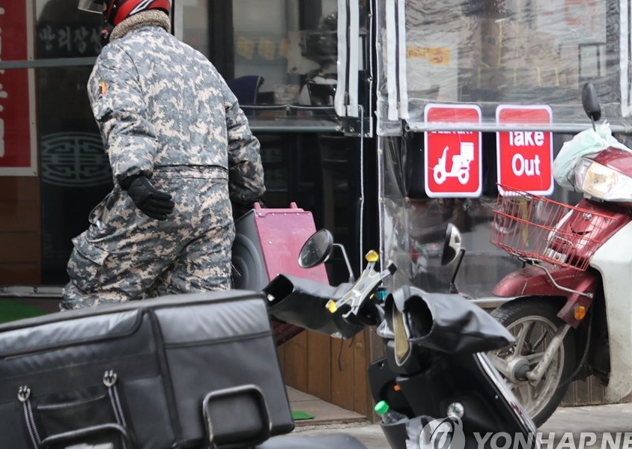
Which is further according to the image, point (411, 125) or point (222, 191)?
point (411, 125)

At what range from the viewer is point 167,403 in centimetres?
467

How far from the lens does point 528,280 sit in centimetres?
1017

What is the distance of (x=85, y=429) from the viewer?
4.70 meters

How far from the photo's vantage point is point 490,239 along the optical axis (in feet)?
38.7

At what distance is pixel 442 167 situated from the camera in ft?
37.8

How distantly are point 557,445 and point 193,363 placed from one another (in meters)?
6.05

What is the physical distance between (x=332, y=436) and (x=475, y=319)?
82 cm

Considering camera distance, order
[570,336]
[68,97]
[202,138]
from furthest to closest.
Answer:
[68,97] → [570,336] → [202,138]

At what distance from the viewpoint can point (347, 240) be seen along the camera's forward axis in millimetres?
11844

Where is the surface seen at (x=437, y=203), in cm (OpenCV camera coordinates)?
(59, -10, 1159)

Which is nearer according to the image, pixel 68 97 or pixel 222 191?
pixel 222 191

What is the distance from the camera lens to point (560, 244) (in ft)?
33.6

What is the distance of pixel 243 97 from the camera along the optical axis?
482 inches

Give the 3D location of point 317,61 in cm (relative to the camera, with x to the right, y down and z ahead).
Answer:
(1, -82, 1200)

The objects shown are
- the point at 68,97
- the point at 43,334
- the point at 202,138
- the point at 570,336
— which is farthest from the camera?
the point at 68,97

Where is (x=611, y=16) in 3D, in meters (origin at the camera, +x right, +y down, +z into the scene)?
(1.53, -1.07, 12.26)

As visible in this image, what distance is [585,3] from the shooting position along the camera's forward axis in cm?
1219

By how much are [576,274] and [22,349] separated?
565 cm

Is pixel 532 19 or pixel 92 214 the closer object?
pixel 92 214

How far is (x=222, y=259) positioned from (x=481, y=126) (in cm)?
308

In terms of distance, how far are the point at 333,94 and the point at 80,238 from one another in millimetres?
3258

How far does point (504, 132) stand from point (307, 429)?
1843mm
